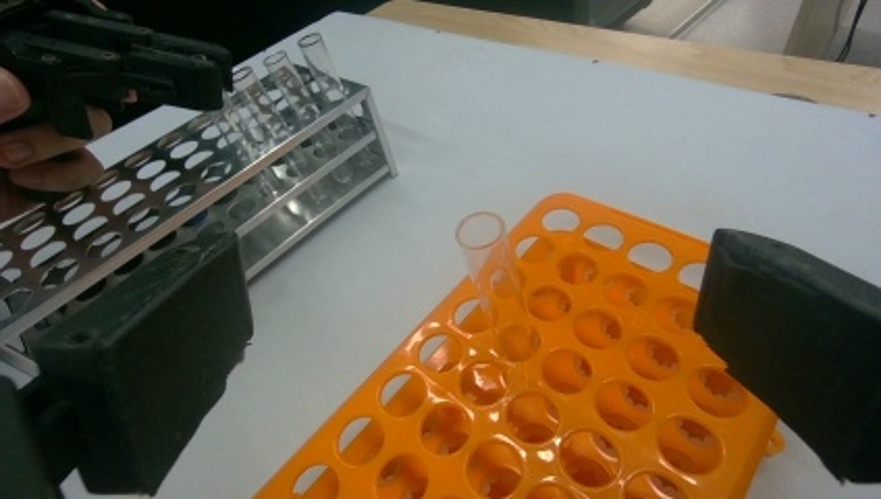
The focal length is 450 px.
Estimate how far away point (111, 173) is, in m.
0.285
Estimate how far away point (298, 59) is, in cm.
53.3
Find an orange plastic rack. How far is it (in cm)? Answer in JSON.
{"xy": [609, 418], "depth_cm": 15.9}
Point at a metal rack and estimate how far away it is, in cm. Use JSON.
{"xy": [194, 186], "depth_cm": 25.8}
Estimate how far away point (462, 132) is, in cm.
37.1
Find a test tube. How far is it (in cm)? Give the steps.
Location: (481, 233)
Endpoints: (479, 292), (518, 279)
Size in pixels = √((518 - 479)² + (292 - 279)²) = 41 px
Actual size ≈ 1.3 cm
Distance = focal length × actual size / size in pixels = 450 × 1.3 / 41 = 14.3 cm
